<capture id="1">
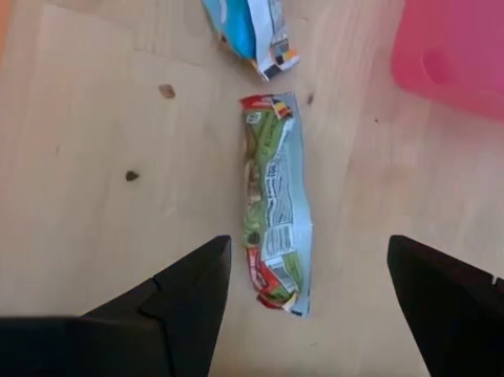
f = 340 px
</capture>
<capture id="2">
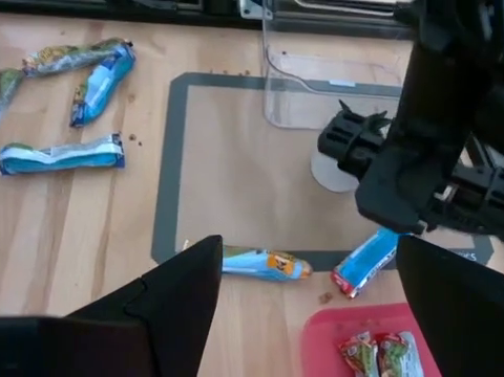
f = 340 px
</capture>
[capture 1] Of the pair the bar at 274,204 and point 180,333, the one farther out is the bar at 274,204.
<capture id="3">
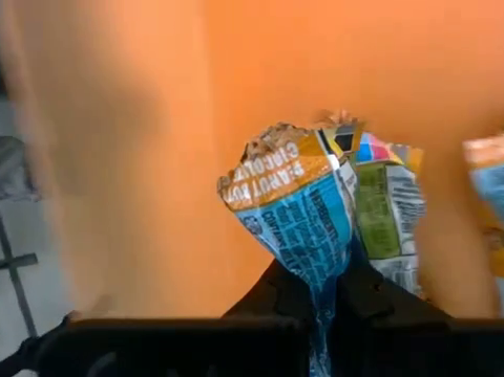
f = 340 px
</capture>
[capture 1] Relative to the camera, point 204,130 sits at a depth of 20.4 cm.
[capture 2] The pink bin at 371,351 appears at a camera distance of 31.3 cm.
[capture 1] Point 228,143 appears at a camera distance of 20.6 cm.
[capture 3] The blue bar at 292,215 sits 7.4 cm from the camera.
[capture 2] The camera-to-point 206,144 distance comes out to 44.8 cm.
